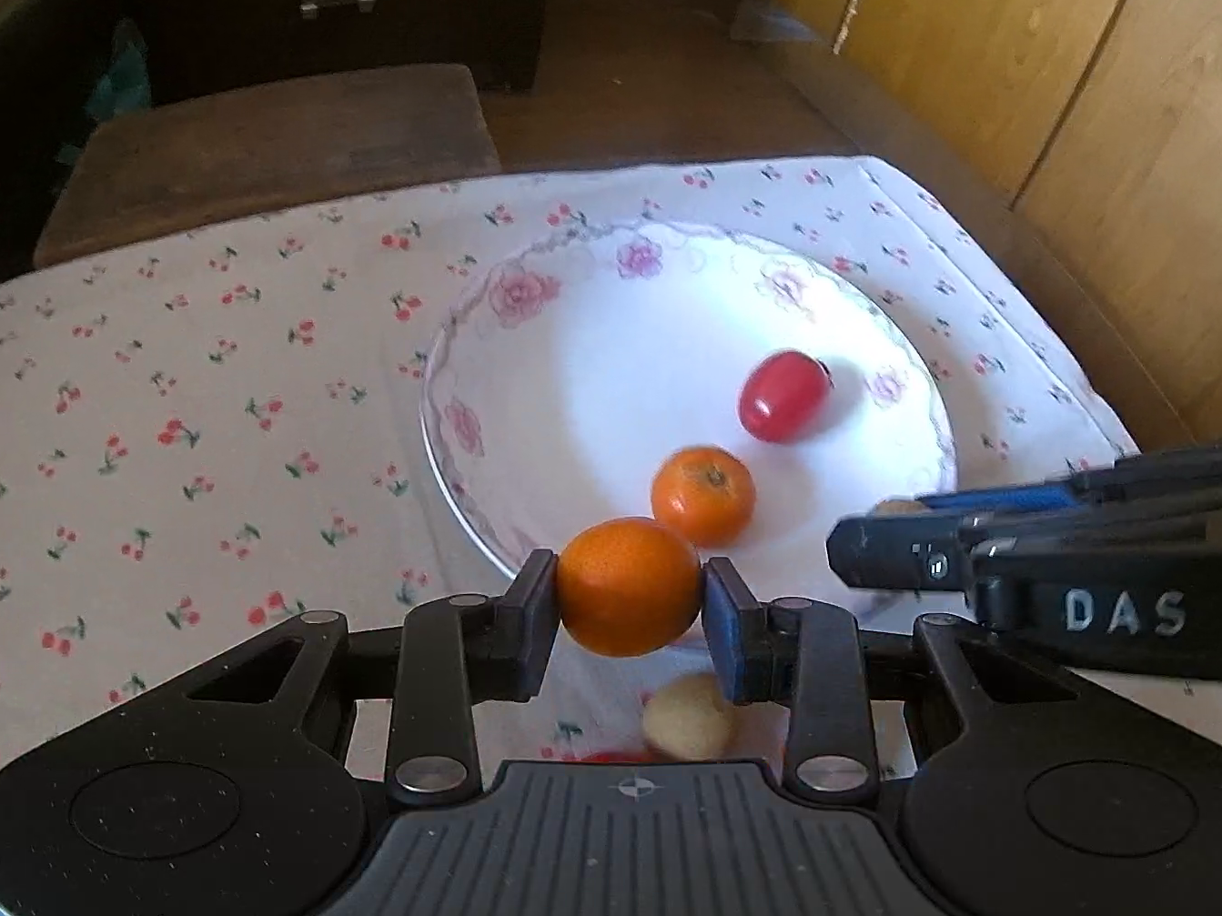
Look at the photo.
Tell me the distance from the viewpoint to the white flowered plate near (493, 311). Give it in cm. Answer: 24.6
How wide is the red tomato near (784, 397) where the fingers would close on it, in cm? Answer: 3.0
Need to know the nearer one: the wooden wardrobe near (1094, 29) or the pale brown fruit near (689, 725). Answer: pale brown fruit
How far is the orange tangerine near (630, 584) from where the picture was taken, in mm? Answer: 137
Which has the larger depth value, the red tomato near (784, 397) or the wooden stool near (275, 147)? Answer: wooden stool
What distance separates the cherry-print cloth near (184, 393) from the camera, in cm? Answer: 22.8
